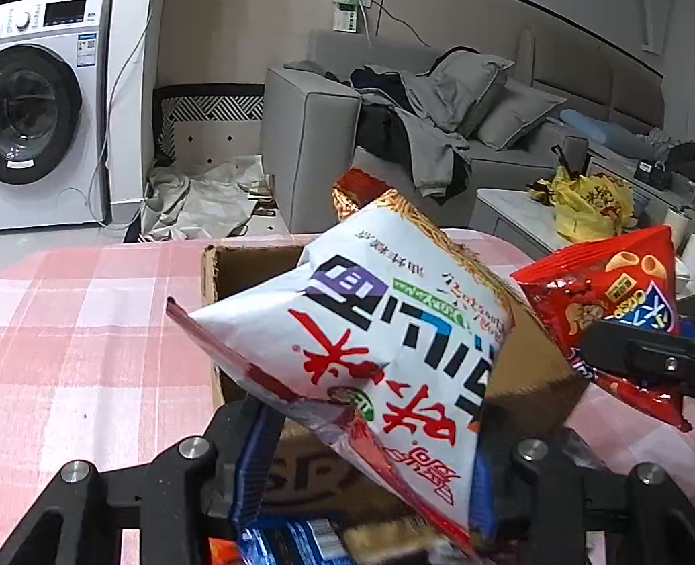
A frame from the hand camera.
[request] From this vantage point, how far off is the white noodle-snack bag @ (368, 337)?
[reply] 0.097 m
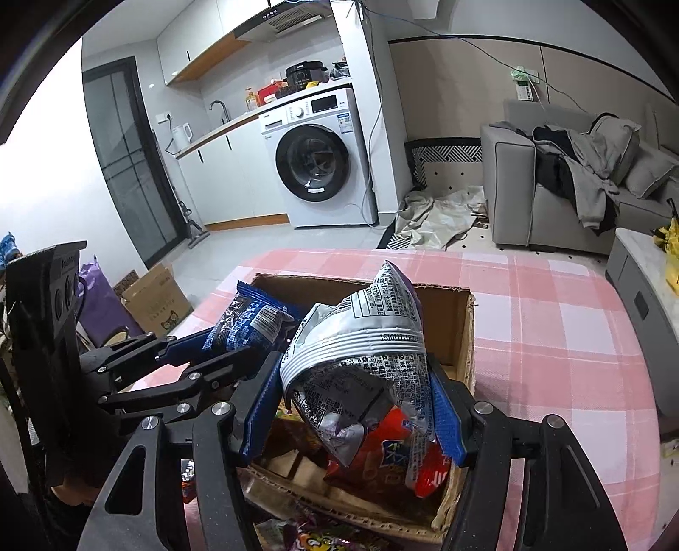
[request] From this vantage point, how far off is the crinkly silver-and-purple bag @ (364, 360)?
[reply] 0.091 m
